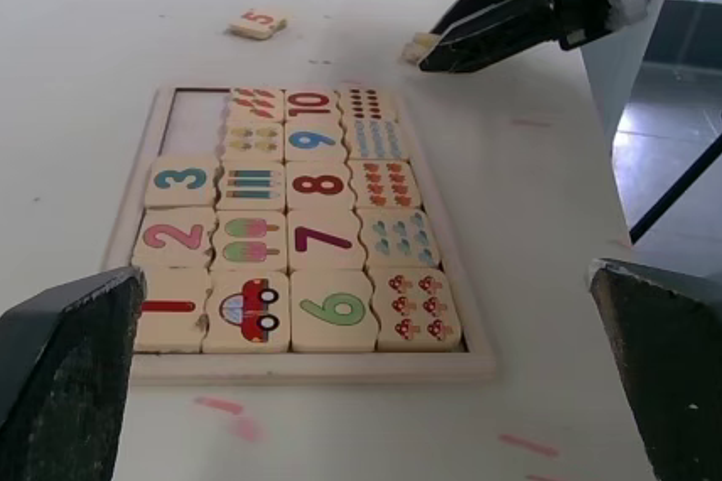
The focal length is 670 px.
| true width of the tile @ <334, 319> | 27 millimetres |
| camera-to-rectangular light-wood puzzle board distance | 261 millimetres |
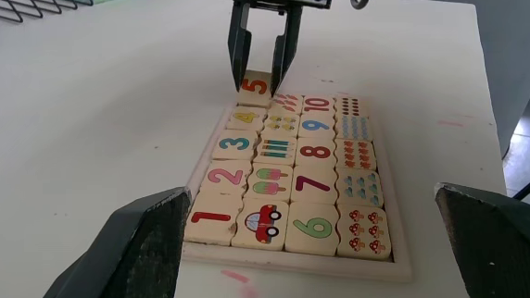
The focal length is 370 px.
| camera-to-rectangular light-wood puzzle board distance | 232 millimetres |
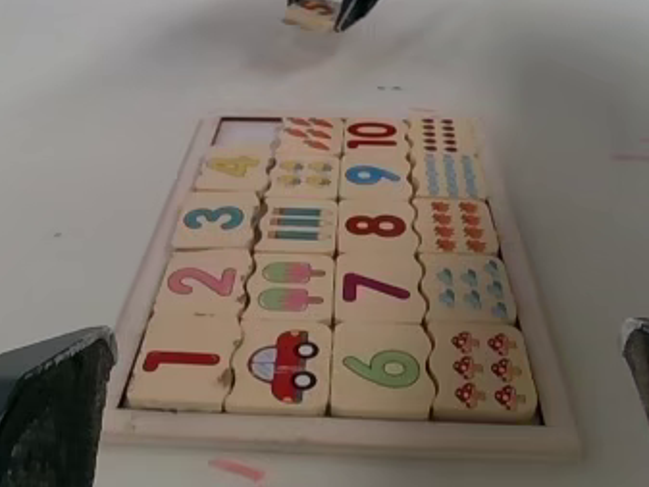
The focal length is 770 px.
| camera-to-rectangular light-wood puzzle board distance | 242 millimetres |
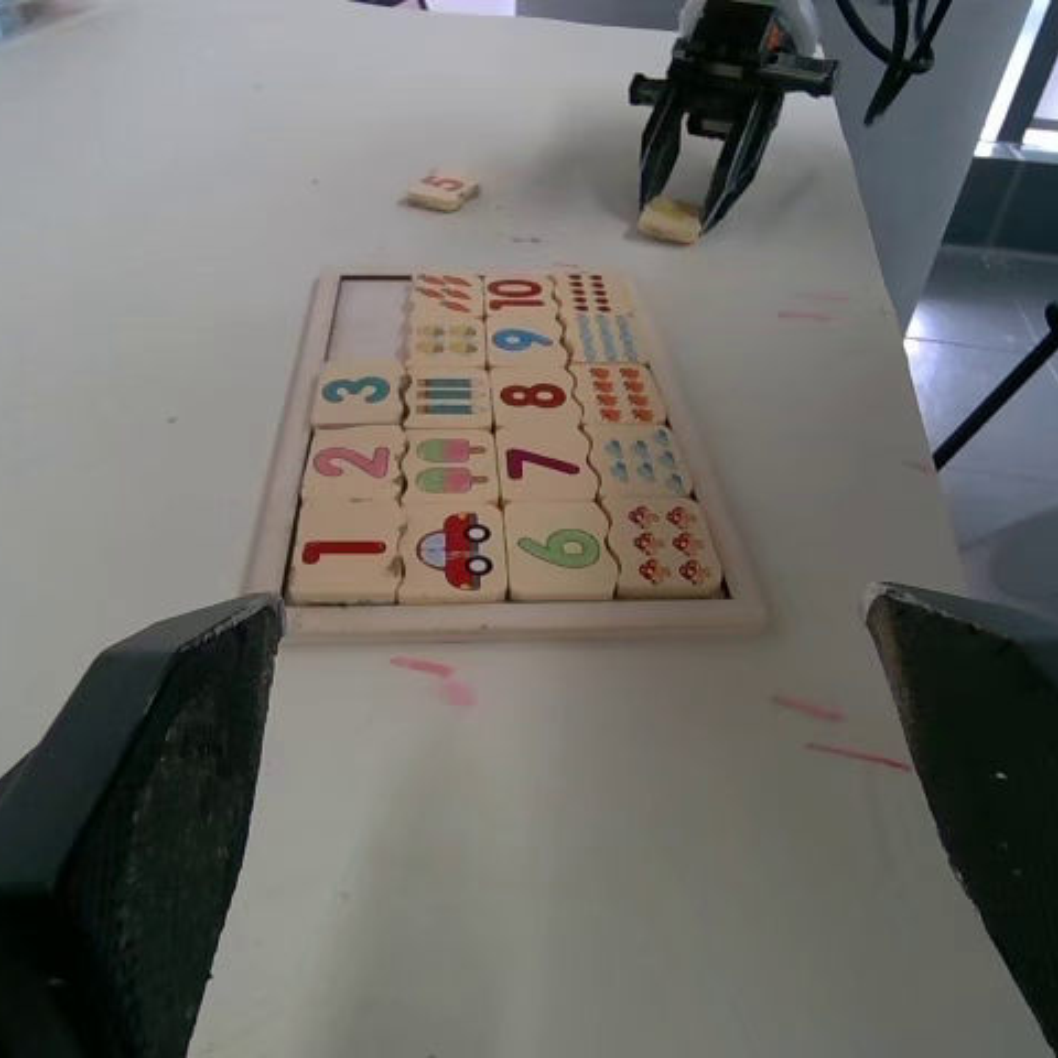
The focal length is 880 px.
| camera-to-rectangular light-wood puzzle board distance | 254 millimetres |
